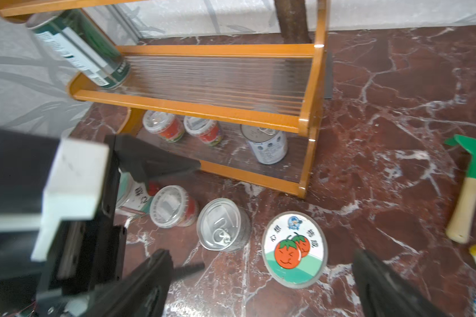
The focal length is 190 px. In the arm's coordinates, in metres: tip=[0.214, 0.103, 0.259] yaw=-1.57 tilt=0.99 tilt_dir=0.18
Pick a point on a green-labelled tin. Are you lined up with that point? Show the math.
Green-labelled tin: pixel (67, 30)
Spot straight below the gripper: (296, 260)
Error right in the image ≈ -0.315 m
Error up in the image ≈ 0.287 m
Image right, in the arm's axes = (cos(yaw), sin(yaw)) = (cos(-1.57), sin(-1.57)) = (0.001, -1.000)
Image up, in the arm's axes = (-sin(yaw), cos(yaw)) = (1.000, 0.001)
Move = error right * image right + error up * image up = -0.315 * (0.001, -1.000) + 0.287 * (1.000, 0.001) = (0.287, 0.315) m
New position = tip + move = (0.214, 0.103) + (0.287, 0.315) = (0.501, 0.418) m
Distance to move = sqrt(0.287^2 + 0.315^2) = 0.426 m
Lined up (within 0.02 m)? 0.426 >= 0.02, so no
